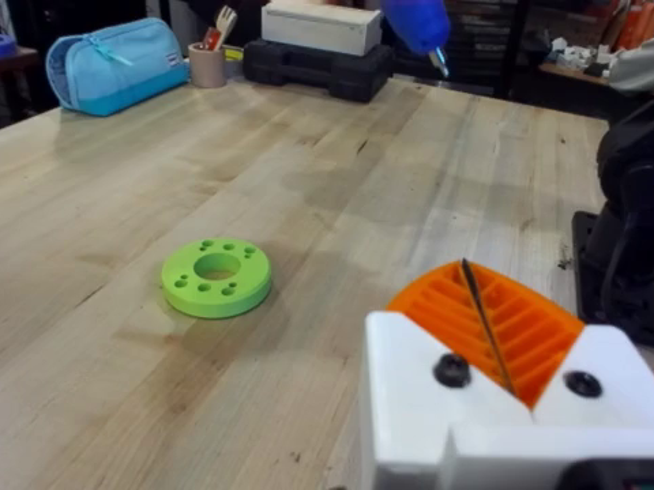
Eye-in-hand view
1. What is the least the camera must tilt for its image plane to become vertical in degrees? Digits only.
35
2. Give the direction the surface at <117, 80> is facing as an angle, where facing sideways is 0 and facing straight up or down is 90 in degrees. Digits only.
13
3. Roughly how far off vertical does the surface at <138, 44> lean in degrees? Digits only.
38
